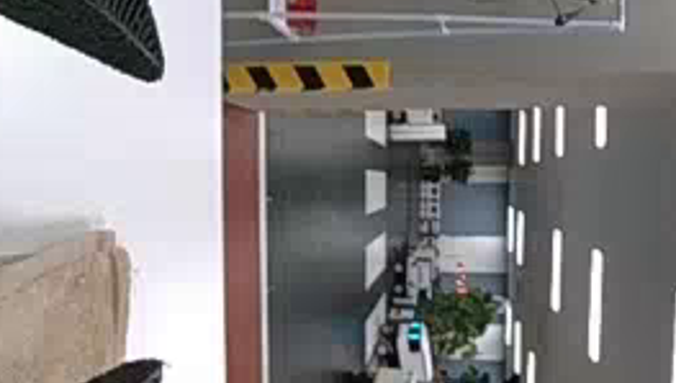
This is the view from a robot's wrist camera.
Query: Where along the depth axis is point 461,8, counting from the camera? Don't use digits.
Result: two hundred one centimetres
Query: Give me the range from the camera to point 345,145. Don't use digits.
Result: five hundred forty-eight centimetres
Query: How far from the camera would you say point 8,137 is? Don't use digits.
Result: thirty-one centimetres
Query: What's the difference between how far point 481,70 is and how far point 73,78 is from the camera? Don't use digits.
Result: one hundred sixty-three centimetres
